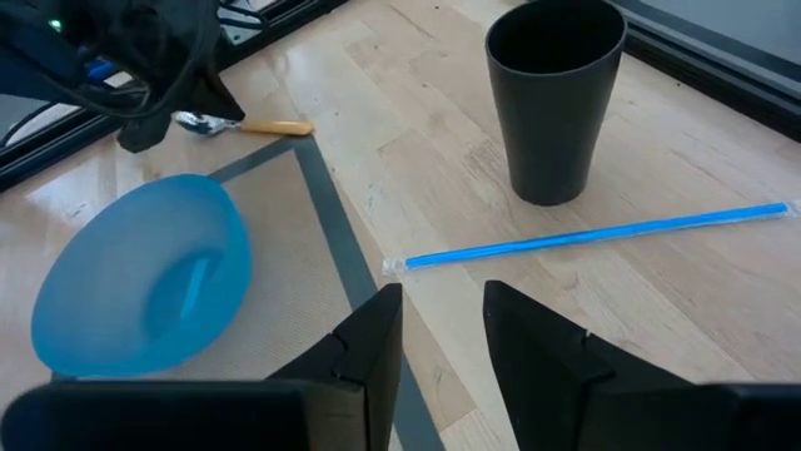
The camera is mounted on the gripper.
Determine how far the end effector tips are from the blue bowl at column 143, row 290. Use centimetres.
36.2 cm.
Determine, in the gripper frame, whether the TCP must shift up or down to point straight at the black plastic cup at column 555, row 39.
Up.
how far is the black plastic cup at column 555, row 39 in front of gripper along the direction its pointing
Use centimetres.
19.6 cm.
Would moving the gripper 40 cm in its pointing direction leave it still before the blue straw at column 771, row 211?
No.
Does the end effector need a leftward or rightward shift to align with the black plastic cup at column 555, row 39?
Right.
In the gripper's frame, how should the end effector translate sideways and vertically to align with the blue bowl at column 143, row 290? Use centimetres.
Left 24.9 cm, down 12.8 cm.
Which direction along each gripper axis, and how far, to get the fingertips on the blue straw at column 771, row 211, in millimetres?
Right 233 mm, down 27 mm, forward 157 mm.
